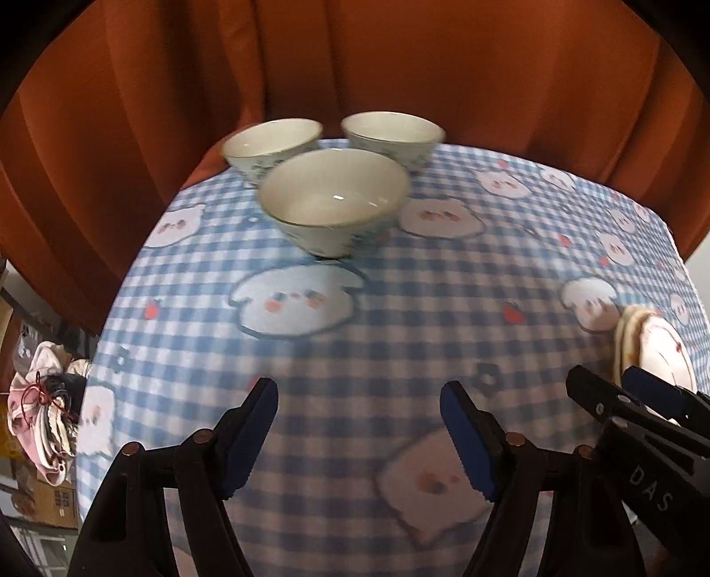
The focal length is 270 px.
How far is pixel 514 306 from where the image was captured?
0.226 meters

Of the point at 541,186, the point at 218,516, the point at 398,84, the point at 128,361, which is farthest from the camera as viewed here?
the point at 541,186

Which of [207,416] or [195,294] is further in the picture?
[195,294]

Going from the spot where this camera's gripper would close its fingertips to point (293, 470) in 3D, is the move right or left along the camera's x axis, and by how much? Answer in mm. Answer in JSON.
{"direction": "left", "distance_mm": 43}

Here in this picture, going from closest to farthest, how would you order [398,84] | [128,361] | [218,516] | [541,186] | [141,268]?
[218,516] → [128,361] → [141,268] → [398,84] → [541,186]

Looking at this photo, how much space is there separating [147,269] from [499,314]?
0.378m

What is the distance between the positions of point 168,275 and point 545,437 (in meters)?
0.389

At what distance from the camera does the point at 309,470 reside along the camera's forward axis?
158 millimetres

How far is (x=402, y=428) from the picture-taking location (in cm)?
17.4

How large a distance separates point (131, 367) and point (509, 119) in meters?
0.635

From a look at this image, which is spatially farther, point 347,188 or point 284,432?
point 347,188

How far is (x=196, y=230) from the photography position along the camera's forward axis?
280 mm

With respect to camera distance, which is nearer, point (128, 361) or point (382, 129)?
point (128, 361)

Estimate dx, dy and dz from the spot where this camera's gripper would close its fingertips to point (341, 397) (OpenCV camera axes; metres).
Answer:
(-0.011, 0.027, 0.055)

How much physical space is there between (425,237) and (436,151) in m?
0.233

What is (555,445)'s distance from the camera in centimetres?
15.8

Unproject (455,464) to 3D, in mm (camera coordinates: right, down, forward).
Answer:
(67, 106, 159)

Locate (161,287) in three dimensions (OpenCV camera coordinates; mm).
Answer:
(-209, -24, 235)

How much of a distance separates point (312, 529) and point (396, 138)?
43.8 cm

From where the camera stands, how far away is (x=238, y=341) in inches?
8.13

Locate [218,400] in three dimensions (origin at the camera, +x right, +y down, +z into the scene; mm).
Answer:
(-105, 68, 180)

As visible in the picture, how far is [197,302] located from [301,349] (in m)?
0.116

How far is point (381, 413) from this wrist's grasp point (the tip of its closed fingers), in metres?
0.063

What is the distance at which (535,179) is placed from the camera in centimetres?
36.8

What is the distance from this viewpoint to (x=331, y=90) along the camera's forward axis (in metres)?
0.311

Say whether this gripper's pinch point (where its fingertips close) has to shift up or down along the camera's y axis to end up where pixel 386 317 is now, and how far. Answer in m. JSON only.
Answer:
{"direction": "up", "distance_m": 0.029}

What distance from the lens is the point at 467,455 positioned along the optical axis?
0.250ft
